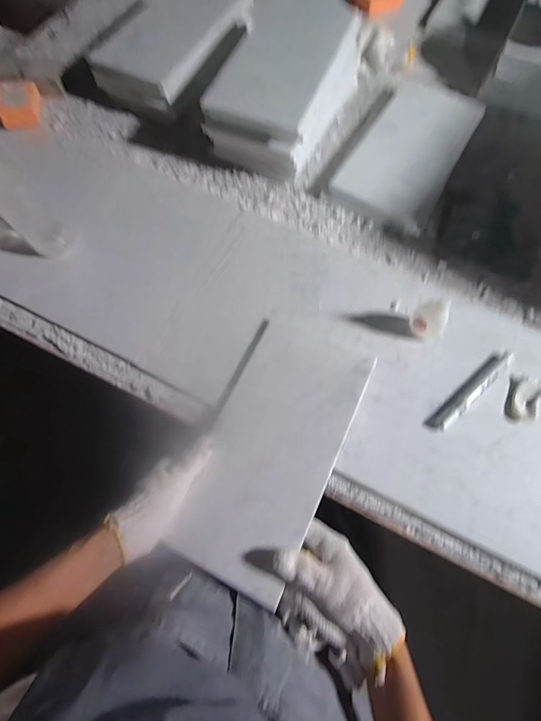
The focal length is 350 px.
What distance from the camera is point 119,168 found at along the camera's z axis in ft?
1.98

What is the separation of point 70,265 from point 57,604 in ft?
1.42

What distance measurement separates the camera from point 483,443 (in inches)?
17.20

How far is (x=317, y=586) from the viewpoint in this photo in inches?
13.68

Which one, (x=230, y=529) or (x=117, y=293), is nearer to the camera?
(x=230, y=529)

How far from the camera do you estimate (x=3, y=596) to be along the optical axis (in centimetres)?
31.0

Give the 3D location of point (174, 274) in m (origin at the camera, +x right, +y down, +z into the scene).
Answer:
(-0.147, -0.132, 0.534)

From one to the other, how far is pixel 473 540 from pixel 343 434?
19.3cm

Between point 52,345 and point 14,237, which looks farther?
point 14,237

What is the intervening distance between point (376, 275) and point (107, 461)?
3.272 feet

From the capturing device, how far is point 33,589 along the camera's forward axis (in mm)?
320

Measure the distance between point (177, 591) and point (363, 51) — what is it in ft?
3.14

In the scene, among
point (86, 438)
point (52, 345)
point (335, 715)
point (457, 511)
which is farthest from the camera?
point (86, 438)

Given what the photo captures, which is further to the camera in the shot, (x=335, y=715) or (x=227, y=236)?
(x=227, y=236)

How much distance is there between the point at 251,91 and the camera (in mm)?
538

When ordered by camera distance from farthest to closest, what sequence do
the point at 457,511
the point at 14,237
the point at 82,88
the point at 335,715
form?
the point at 82,88
the point at 14,237
the point at 457,511
the point at 335,715

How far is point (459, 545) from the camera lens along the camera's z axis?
0.41 meters

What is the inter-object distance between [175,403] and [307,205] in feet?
1.26

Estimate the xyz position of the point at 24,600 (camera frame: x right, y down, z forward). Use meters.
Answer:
(-0.222, 0.217, 0.315)

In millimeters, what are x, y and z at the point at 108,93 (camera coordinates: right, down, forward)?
(-303, -500, 653)

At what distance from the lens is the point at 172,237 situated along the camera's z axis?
0.55 m

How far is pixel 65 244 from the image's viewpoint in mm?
526

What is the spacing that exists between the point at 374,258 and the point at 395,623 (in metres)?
0.47
